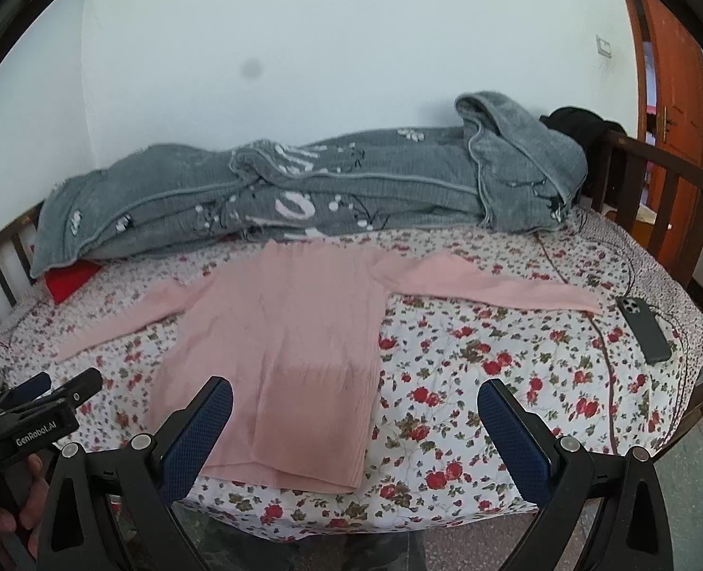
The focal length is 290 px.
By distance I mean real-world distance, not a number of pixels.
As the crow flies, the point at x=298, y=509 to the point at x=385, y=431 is 13.0 centimetres.
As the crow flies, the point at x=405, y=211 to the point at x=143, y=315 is 63.0 centimetres.
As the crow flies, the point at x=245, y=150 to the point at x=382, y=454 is 73.7 centimetres.
